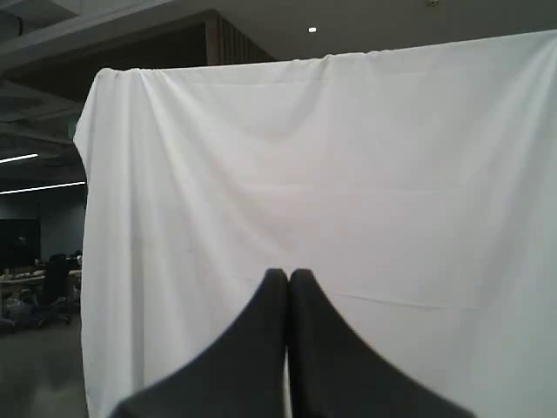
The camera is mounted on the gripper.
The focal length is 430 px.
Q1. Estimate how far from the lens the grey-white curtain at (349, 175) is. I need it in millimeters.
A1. 1032 mm

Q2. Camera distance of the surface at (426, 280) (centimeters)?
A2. 93.4 cm

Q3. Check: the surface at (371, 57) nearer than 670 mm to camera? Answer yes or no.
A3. No

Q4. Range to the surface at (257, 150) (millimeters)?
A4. 1151 mm

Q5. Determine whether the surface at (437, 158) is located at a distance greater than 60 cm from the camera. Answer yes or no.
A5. Yes

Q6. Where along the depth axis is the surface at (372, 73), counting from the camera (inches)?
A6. 40.9 in

